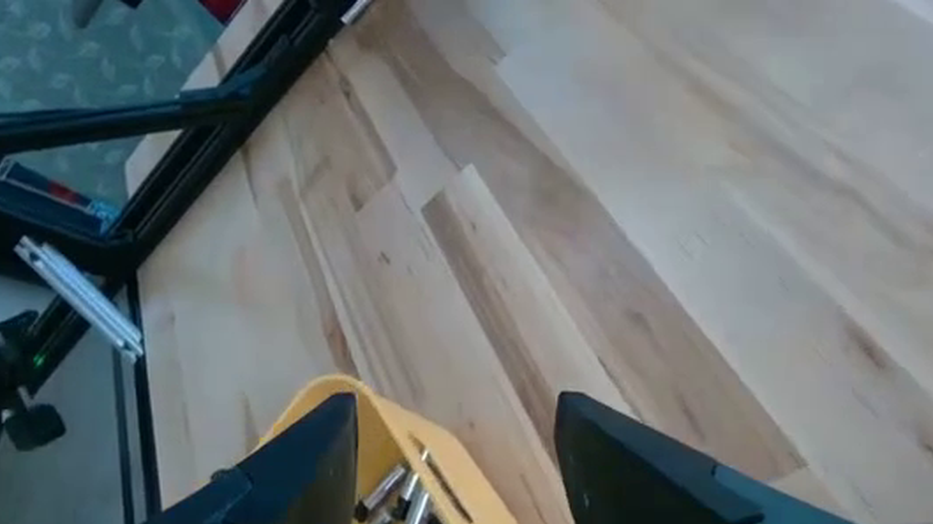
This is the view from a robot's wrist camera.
1. How much further along its pointing direction must the tool tip go to reach the level of the yellow tray located at (418, 512)?
About 13.7 cm.
2. left/right distance from the fingertips to the yellow tray located at (418, 512)
Left by 0.6 cm.
3. Determine the vertical component, in the gripper camera image, of the yellow tray located at (418, 512)'s offset from the gripper's pointing line.
Down by 13.6 cm.
